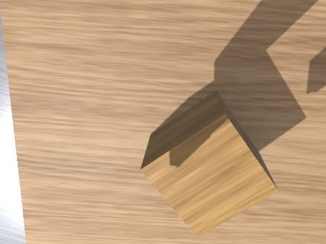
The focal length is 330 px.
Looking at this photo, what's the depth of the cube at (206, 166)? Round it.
6 inches
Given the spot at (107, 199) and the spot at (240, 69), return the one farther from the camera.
The spot at (107, 199)
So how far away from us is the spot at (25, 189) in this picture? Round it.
9 inches
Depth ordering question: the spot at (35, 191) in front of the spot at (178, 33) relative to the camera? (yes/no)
No
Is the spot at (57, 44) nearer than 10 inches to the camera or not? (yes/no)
Yes
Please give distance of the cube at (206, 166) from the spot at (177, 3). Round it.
3 inches
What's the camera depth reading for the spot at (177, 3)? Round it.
7 inches
